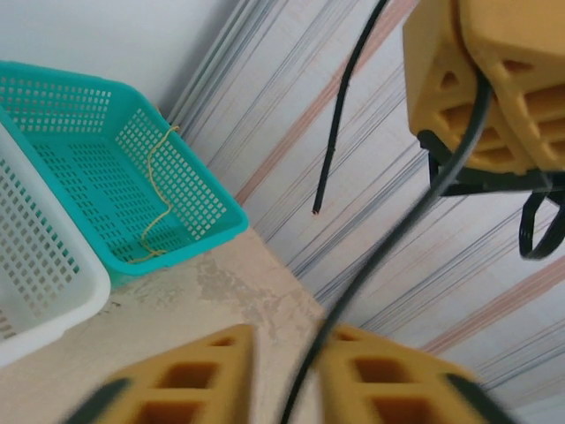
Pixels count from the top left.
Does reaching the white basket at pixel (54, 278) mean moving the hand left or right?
That's left.

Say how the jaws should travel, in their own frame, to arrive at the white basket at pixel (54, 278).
Shift 8.9 inches left, 5.4 inches down and 8.0 inches forward.

